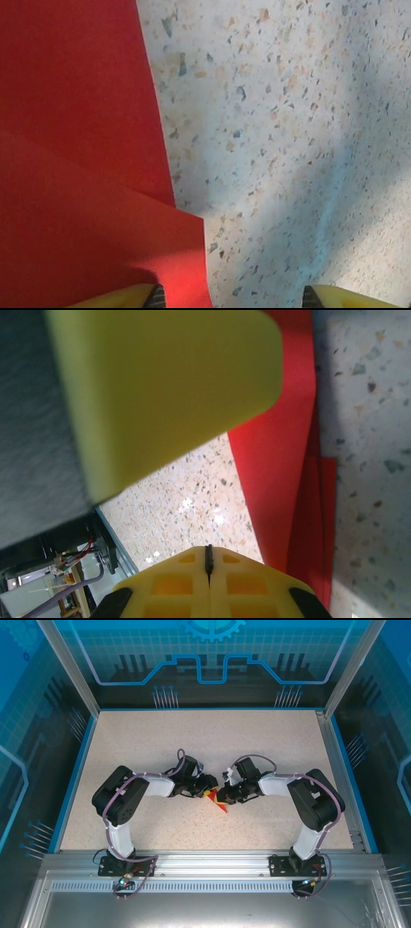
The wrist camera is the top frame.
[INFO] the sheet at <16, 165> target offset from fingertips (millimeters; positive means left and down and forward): 33, -43, -14
